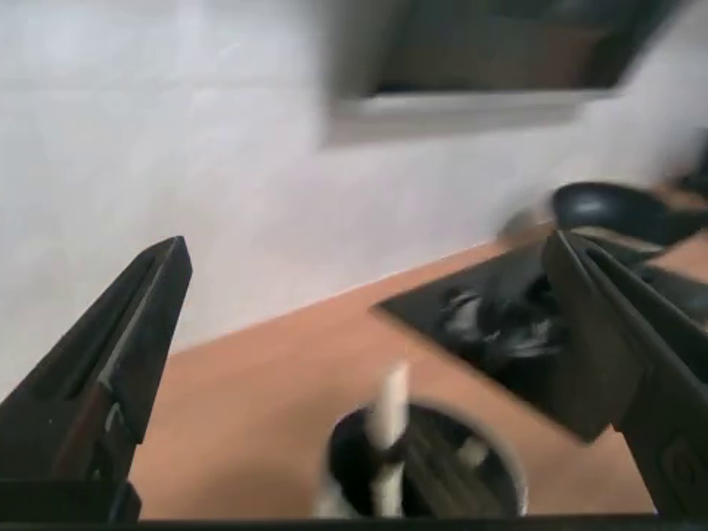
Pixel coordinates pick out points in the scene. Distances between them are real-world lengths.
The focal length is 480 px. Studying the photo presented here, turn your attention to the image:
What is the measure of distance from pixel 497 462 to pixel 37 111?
56.8 centimetres

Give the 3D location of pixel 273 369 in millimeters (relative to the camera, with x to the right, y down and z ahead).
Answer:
(-120, 155, 704)

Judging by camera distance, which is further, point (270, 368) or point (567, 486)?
point (270, 368)

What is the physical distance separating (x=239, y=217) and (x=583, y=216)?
839 millimetres

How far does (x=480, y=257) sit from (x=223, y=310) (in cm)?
65.5

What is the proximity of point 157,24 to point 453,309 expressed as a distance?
66.3 centimetres

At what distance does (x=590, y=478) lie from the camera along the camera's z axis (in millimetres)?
590

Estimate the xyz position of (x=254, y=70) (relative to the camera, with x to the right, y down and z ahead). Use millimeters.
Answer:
(-137, -270, 652)

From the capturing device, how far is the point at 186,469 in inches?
20.69

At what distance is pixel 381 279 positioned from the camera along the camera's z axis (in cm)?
101.0

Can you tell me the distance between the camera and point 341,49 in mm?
732

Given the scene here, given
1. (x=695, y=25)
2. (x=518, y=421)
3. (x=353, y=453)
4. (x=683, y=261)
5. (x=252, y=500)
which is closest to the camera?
(x=353, y=453)

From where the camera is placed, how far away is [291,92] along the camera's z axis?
0.705 metres

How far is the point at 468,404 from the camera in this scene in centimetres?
68.2

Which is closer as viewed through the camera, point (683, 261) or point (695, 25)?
point (683, 261)

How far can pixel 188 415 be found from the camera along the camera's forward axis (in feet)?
1.969

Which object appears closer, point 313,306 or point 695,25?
point 313,306

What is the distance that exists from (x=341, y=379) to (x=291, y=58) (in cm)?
47.1

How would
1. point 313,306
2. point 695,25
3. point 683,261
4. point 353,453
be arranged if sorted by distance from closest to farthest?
point 353,453 → point 313,306 → point 683,261 → point 695,25

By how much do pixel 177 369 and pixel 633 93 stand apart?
1.415m

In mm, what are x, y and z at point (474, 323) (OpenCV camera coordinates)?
(218, 106, 874)

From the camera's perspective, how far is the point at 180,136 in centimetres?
62.0

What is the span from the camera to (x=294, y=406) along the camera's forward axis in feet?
2.101
